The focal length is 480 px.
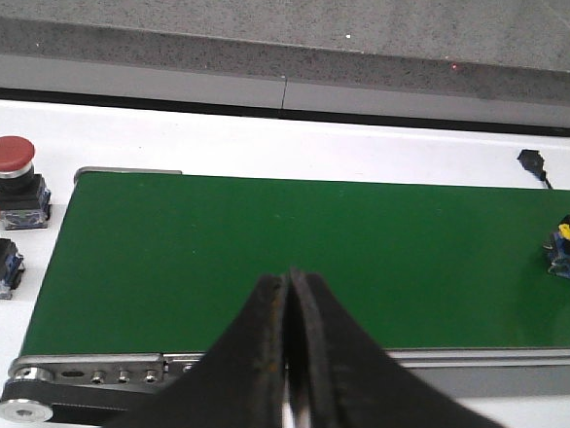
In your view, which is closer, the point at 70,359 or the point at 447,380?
the point at 70,359

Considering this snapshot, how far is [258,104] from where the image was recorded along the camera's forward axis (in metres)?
0.554

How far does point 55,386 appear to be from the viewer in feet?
0.840

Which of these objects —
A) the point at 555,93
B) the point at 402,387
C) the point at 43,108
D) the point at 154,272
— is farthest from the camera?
the point at 555,93

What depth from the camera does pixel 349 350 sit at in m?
0.078

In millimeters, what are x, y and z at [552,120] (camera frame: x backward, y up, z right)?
(-605, 119, 339)

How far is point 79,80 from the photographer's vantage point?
1.688ft

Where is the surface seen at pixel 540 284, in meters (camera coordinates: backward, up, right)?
(-0.345, -0.050, 0.182)

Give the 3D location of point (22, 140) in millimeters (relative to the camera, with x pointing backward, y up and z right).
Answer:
(-370, 57, -203)

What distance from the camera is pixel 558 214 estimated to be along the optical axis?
400 mm

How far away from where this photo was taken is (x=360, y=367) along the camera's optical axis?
0.239ft

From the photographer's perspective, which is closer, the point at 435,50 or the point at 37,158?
the point at 37,158

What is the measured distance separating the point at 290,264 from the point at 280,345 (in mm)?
246

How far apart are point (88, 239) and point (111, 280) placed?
0.127 ft

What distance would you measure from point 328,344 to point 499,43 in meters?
0.580

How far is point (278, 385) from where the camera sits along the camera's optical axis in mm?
71

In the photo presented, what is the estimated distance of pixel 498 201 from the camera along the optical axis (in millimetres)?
403

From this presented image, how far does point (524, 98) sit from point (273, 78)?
0.990 ft

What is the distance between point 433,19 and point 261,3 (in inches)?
8.34

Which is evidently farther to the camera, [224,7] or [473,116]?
[473,116]

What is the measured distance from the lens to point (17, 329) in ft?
1.131

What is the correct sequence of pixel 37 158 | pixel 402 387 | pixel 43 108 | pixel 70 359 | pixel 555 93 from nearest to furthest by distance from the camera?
pixel 402 387 < pixel 70 359 < pixel 37 158 < pixel 43 108 < pixel 555 93

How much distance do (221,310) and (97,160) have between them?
0.253 metres
